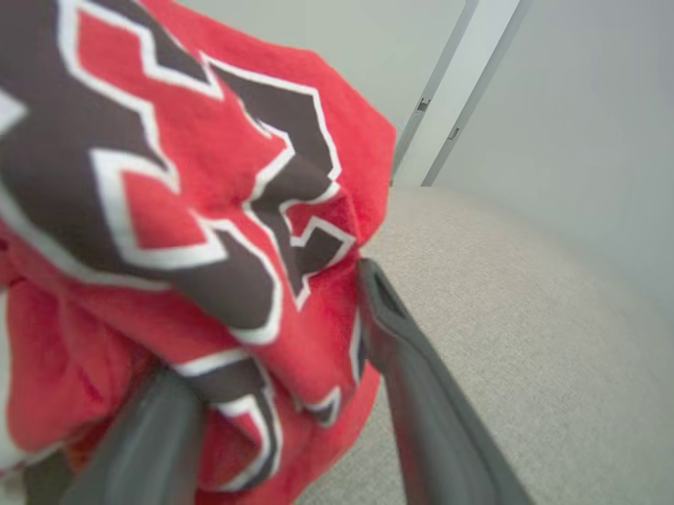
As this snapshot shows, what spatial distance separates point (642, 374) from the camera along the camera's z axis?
0.374 m

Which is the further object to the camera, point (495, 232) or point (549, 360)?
point (495, 232)

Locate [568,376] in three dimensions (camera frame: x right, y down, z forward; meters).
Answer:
(0.195, 0.105, 0.305)

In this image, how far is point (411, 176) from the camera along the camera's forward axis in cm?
121.4

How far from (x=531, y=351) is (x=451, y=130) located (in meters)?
0.914

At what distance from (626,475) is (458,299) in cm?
16.6

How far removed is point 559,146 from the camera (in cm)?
79.9

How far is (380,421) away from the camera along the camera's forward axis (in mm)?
190

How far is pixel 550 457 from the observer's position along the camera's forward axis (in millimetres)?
222

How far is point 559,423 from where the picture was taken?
25.1 centimetres

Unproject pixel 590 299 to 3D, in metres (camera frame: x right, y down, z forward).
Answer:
(0.327, 0.062, 0.471)

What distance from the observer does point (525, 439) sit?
0.740ft

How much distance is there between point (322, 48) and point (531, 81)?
1.603 ft

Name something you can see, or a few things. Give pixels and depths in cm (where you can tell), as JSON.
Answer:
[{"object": "seat", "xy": [524, 316], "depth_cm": 35.8}, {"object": "red jersey", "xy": [137, 176]}]

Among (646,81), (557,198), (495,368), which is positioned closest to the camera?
(495,368)

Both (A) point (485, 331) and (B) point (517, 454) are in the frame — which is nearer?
(B) point (517, 454)

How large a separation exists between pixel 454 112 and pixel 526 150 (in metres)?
0.285

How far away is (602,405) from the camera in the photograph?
293 mm
